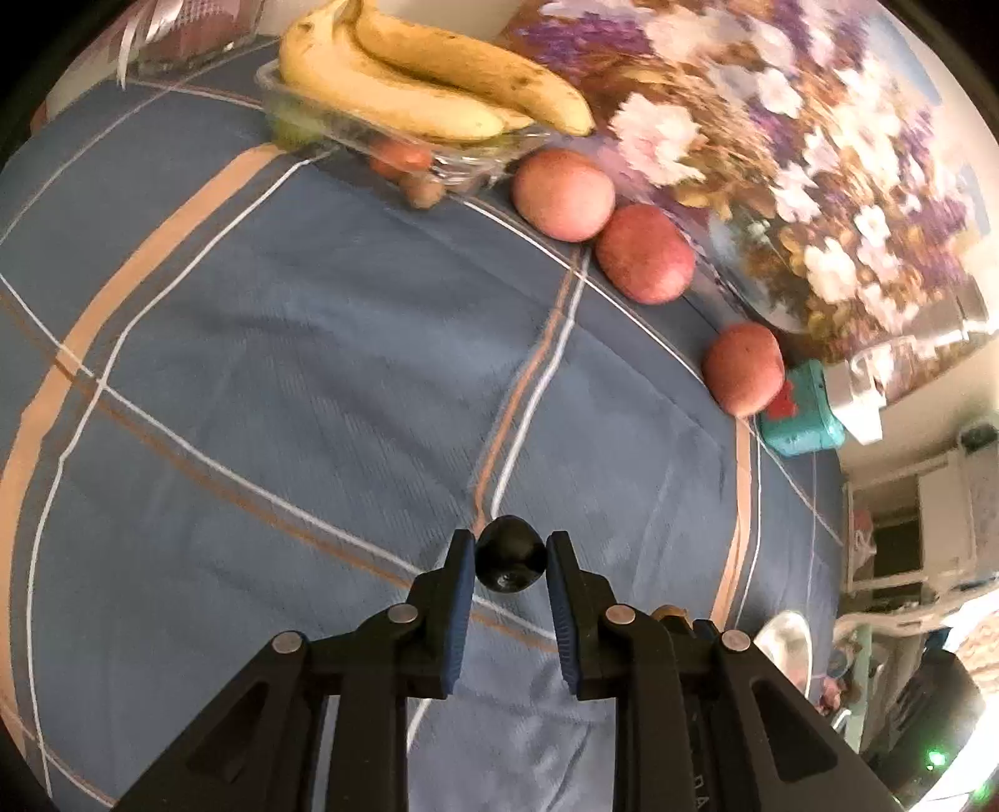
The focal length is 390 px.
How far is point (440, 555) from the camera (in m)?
0.167
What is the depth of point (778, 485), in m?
0.341
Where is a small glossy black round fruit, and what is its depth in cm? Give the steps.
Pixel: (511, 556)
Edges: (484, 528), (531, 584)
Size in the image = sqrt((531 - 484)^2 + (584 - 528)^2) = 73 px
Physical size: about 2.5 cm
Depth = focal length * physical size / size in the image = 390 * 2.5 / 73 = 13.4 cm
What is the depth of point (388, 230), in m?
0.196
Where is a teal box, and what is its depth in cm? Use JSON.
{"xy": [799, 421], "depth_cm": 31.1}
